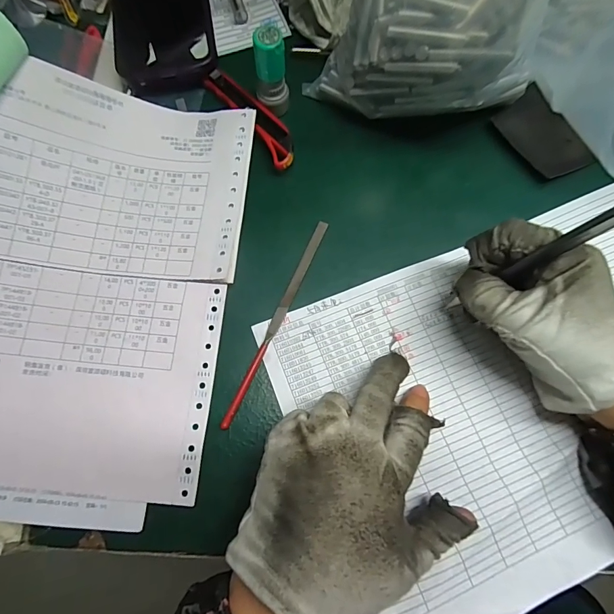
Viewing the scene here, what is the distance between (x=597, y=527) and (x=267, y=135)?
33.3 centimetres

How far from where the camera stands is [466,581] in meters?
0.22

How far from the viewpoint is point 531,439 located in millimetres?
242

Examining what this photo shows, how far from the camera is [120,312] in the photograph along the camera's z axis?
10.37 inches

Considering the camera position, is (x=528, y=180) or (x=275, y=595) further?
(x=528, y=180)

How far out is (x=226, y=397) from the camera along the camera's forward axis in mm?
248

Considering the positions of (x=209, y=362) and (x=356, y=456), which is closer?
(x=356, y=456)

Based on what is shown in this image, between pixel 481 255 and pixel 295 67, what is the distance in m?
0.23

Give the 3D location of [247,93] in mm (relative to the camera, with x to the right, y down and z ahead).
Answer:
(-46, -167, 306)

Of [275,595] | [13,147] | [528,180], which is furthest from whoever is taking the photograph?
[528,180]

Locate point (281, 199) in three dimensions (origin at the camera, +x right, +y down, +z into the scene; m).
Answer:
(-0.019, -0.081, 0.293)

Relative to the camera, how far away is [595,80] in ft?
1.09

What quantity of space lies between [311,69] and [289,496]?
12.68 inches

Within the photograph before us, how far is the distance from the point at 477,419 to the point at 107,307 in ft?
0.83

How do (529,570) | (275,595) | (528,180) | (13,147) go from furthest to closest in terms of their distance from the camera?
1. (528,180)
2. (13,147)
3. (529,570)
4. (275,595)

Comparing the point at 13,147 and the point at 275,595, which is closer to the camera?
the point at 275,595

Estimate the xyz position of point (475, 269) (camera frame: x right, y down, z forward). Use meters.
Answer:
(0.098, -0.022, 0.228)

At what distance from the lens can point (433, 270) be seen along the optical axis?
27.5 cm

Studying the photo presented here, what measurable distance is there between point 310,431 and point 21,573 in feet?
5.21

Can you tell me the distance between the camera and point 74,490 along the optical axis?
0.23 metres

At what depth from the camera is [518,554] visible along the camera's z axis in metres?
0.22

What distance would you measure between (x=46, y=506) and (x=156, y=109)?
28.3cm

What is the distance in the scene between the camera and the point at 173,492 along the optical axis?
22.9 centimetres
